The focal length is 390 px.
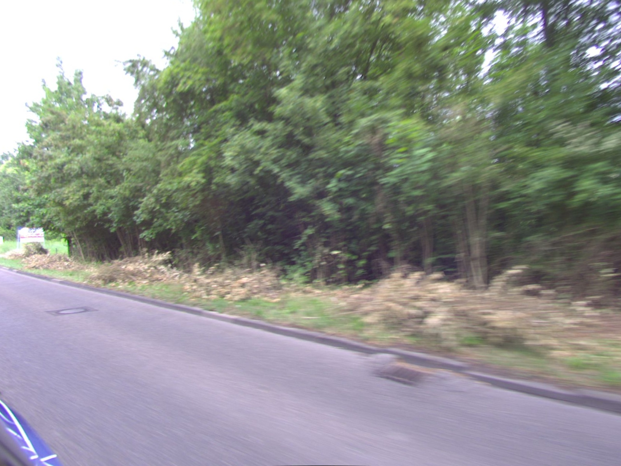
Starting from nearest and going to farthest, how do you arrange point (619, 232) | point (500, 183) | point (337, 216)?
1. point (619, 232)
2. point (500, 183)
3. point (337, 216)

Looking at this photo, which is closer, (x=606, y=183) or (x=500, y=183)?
(x=606, y=183)

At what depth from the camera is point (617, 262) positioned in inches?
252

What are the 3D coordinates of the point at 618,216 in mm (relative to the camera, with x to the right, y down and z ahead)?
(5401, -285, 6609)

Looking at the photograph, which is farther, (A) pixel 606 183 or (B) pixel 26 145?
(B) pixel 26 145

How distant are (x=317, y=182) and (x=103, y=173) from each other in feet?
39.1

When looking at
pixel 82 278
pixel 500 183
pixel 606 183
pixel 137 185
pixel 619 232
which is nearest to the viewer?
pixel 606 183

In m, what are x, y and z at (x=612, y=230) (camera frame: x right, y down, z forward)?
(4.83, -0.04, 6.02)

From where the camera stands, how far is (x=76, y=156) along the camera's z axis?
16960 mm

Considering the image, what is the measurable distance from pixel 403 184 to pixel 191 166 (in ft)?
17.2

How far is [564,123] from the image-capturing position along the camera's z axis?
19.6 ft

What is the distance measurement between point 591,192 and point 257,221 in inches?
295

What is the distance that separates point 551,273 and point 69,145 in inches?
714

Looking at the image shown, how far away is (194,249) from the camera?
1493 centimetres

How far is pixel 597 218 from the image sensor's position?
6.81 meters

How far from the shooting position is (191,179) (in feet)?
36.2

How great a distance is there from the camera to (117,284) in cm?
1093

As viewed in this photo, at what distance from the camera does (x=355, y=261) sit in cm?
1100

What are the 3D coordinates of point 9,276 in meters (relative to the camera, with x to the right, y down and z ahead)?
(-13.05, 1.83, 17.27)

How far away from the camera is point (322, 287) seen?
963cm

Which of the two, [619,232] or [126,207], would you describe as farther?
[126,207]

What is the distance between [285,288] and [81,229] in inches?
692

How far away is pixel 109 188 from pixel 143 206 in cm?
365
